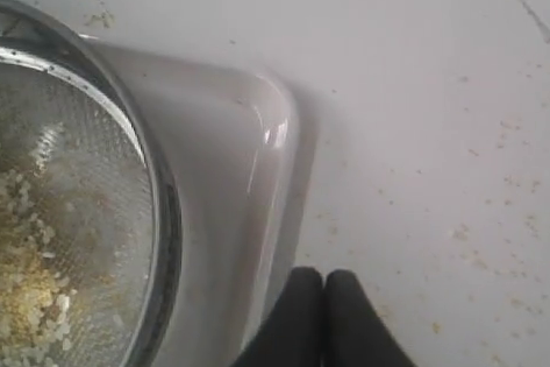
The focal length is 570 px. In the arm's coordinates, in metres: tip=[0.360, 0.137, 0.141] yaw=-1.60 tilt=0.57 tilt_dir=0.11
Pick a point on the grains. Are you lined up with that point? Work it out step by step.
Grains: pixel (6, 276)
Going straight down, the gripper lands at: (351, 323)
Error right in the image ≈ -0.143 m
Error up in the image ≈ 0.017 m
Image right, in the arm's axes = (cos(yaw), sin(yaw)) = (cos(-1.60), sin(-1.60)) = (-0.029, -1.000)
Image up, in the arm's axes = (-sin(yaw), cos(yaw)) = (1.000, -0.029)
Move = error right × image right + error up × image up = -0.143 × (-0.029, -1.000) + 0.017 × (1.000, -0.029) = (0.021, 0.143) m
Goal = tip + move = (0.360, 0.137) + (0.021, 0.143) = (0.381, 0.280) m
Distance to move = √(0.021² + 0.143²) = 0.145 m
Lined up (within 0.02 m)? 0.145 ≥ 0.02, so no
